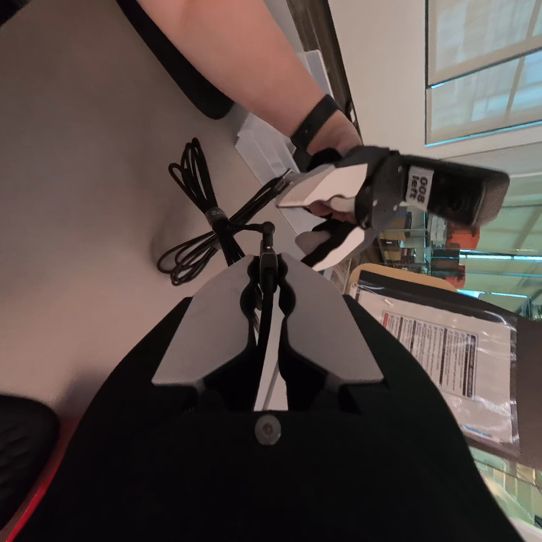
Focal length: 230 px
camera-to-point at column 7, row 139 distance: 192 mm
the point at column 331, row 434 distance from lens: 49 mm
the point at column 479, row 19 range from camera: 1880 mm
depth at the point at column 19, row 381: 211 mm
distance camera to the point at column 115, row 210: 260 mm
